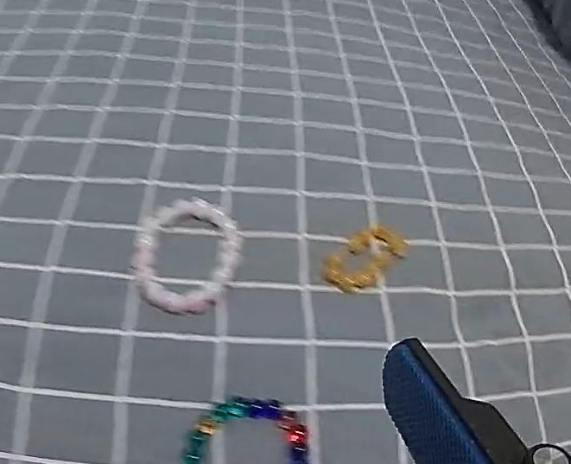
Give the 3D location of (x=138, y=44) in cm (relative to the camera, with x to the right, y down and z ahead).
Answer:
(-12.6, -16.7, 43.8)

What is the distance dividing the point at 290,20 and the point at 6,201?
0.341 m

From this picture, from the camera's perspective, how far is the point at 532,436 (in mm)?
283

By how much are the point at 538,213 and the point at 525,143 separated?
0.295ft

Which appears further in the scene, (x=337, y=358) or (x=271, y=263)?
(x=271, y=263)

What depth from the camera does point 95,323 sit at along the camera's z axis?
269 mm

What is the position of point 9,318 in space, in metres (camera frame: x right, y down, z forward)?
(-0.147, 0.049, 0.257)

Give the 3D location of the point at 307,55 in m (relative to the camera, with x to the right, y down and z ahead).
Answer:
(0.024, -0.161, 0.474)

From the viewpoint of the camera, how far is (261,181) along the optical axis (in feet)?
1.181

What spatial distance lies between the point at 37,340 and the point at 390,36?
45.2cm

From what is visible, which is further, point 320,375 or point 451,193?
point 451,193

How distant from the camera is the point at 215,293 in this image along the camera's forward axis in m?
0.291

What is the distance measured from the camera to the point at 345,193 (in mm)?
369

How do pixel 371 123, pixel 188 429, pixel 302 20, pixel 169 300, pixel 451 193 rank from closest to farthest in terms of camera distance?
pixel 188 429
pixel 169 300
pixel 451 193
pixel 371 123
pixel 302 20

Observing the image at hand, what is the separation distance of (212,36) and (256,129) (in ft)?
0.445

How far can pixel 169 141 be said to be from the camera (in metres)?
0.367

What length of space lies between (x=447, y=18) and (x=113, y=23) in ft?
1.277

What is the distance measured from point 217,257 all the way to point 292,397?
95 mm

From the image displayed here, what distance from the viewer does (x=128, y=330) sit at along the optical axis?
0.891 feet

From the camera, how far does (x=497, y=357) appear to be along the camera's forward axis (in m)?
0.311

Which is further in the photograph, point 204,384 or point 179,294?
point 179,294

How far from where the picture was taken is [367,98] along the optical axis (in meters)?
0.447

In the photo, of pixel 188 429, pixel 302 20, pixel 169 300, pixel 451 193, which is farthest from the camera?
pixel 302 20
